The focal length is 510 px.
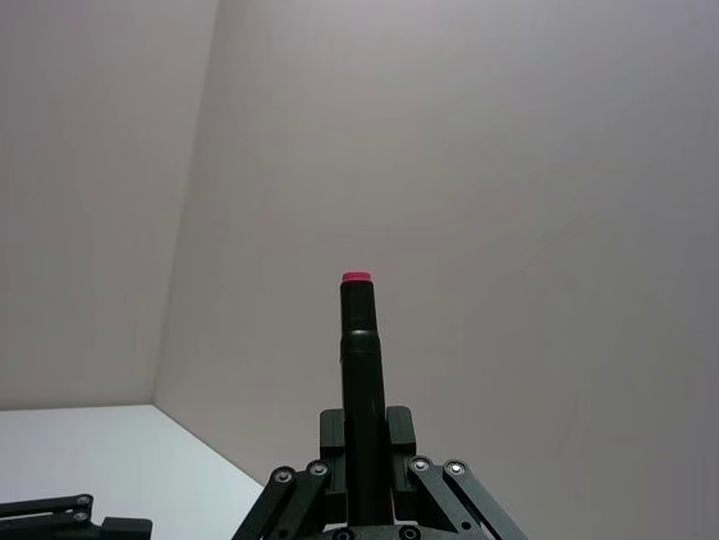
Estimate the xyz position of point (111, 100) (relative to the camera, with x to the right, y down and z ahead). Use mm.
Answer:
(-343, -235, 689)

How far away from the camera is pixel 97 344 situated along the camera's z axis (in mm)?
734

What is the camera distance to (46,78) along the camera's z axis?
0.634 meters

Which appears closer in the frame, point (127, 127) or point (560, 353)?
point (560, 353)

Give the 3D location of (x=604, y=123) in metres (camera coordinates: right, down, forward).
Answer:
(0.173, -0.104, 0.357)

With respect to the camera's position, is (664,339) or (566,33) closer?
(664,339)

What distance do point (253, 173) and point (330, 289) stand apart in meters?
0.219

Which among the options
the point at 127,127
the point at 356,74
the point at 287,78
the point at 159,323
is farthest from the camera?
the point at 159,323

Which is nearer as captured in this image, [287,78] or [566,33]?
[566,33]

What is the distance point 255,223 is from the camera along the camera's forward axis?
64.5 centimetres

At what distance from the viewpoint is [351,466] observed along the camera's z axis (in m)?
0.143

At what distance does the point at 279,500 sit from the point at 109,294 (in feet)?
2.291

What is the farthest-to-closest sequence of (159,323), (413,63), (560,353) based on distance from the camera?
(159,323)
(413,63)
(560,353)

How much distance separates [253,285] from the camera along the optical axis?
24.95 inches

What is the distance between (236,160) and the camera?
69.2cm

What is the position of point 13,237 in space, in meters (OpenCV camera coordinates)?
(-0.448, -0.042, 0.640)

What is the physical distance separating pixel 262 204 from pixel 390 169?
0.690ft

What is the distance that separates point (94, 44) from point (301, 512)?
732 mm

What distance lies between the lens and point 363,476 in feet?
0.462

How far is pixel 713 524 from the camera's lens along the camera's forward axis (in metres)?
0.289

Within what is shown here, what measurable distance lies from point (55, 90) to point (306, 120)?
33.9 cm

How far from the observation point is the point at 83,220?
2.274 ft

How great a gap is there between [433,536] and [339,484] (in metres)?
0.041
